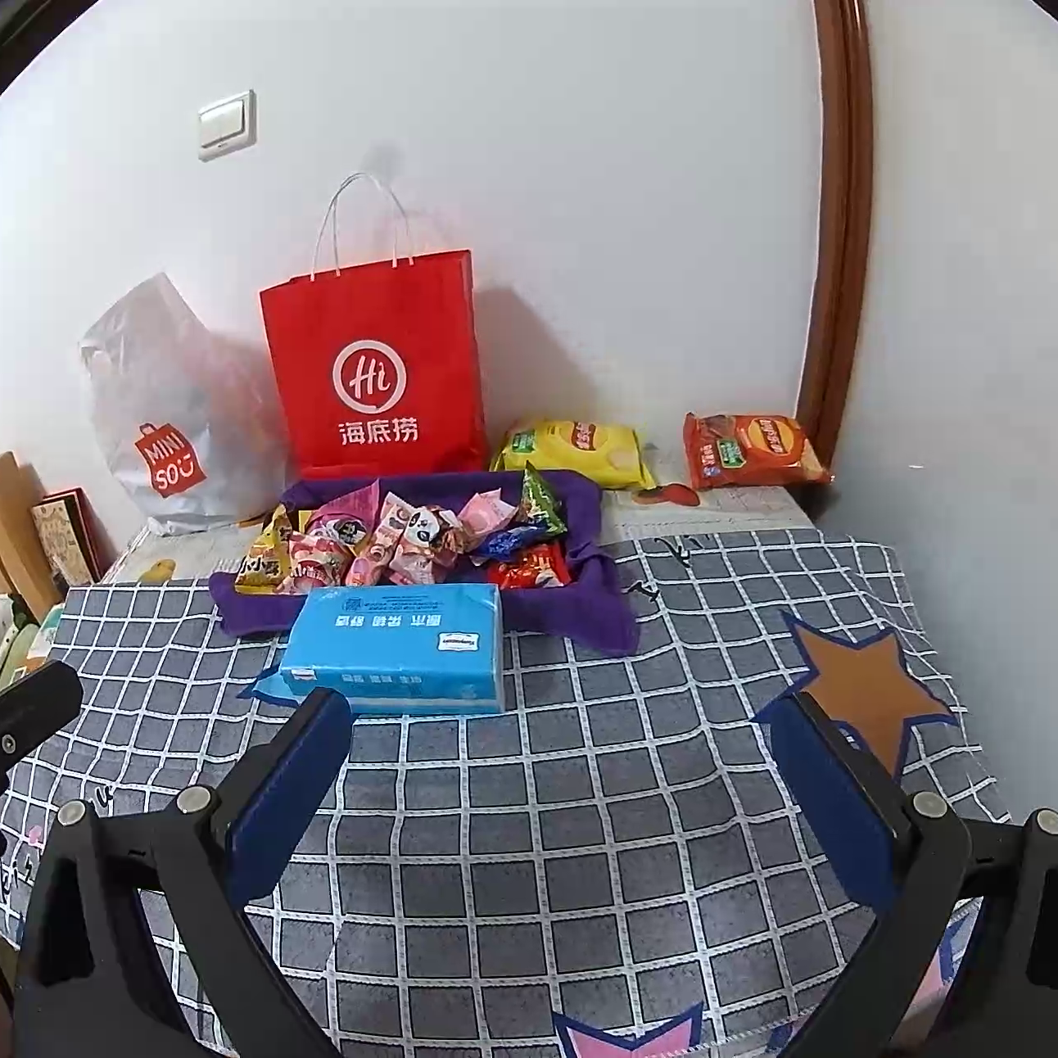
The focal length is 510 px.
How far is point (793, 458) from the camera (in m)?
0.599
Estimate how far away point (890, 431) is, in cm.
52.6
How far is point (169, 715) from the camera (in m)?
0.314
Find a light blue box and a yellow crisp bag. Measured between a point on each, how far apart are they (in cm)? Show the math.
Light blue box: at (399, 649), depth ≈ 31.9 cm
Yellow crisp bag: at (603, 453), depth ≈ 58.9 cm
Gap in the image plane ≈ 23.9 cm
Depth gap = 58.9 - 31.9 = 27.0 cm
Distance = √(gap in the image plane² + depth gap²) = √(23.9² + 27.0²) = 36.1 cm
